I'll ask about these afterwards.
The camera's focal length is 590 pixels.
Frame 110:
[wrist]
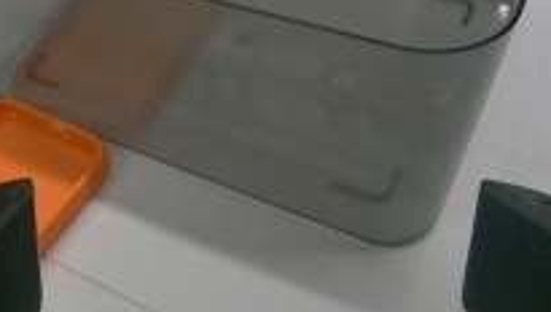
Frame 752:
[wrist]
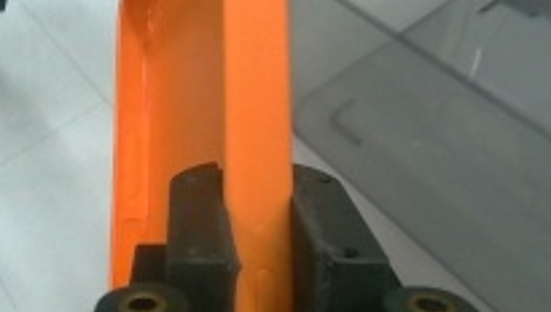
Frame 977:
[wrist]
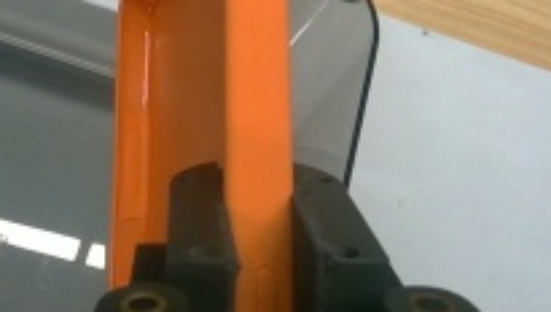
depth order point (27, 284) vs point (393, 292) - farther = point (27, 284)
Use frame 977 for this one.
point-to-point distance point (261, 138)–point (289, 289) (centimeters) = 2.4
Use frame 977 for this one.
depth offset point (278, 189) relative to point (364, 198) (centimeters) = -15.5
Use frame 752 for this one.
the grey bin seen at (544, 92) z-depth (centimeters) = 29.9
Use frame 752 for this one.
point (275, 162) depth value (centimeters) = 9.6
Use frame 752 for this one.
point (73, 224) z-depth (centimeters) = 26.5
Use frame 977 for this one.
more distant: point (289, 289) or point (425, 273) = point (425, 273)
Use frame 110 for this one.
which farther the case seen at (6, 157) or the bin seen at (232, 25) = case
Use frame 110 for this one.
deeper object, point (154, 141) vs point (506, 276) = point (154, 141)
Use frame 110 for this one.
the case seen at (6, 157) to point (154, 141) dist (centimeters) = 7.5
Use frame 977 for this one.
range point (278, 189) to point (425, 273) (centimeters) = 16.7
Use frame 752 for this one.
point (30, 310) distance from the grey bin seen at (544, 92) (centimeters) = 25.9
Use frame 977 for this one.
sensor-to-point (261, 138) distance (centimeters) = 9.5
